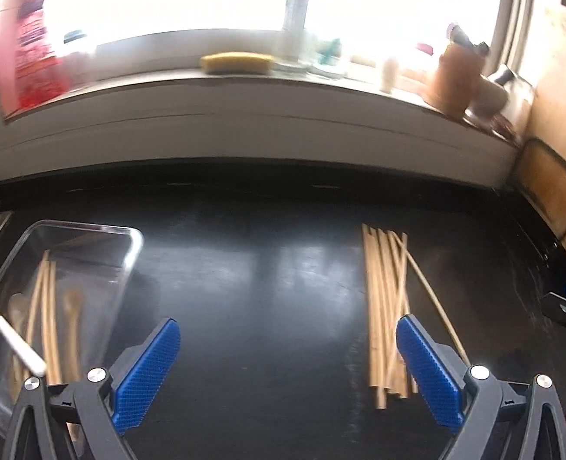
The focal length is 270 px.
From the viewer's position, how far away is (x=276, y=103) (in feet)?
1.190

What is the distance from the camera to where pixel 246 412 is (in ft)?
0.619

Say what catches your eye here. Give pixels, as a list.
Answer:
- clear tray [67,274]

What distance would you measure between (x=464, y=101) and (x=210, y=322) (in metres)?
0.537

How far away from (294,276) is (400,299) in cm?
12.9

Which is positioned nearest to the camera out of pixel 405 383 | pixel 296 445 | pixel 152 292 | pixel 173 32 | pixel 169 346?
pixel 169 346

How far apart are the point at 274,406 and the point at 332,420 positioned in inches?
2.12

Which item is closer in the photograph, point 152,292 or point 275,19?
point 152,292

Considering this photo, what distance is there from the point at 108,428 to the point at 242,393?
0.185m

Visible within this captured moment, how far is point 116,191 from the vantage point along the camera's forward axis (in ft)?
1.256

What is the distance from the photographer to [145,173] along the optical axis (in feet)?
1.287

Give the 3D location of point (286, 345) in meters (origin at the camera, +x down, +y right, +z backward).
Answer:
(0.111, 0.003, -0.242)

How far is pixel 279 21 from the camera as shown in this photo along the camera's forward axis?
1.113 feet

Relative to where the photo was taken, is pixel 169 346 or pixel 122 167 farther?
pixel 122 167

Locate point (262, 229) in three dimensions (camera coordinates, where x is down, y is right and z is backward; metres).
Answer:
(-0.001, -0.027, -0.357)

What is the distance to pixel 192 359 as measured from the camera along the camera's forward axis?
21.8 cm

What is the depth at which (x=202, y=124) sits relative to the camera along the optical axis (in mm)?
370

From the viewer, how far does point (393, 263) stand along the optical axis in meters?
0.334
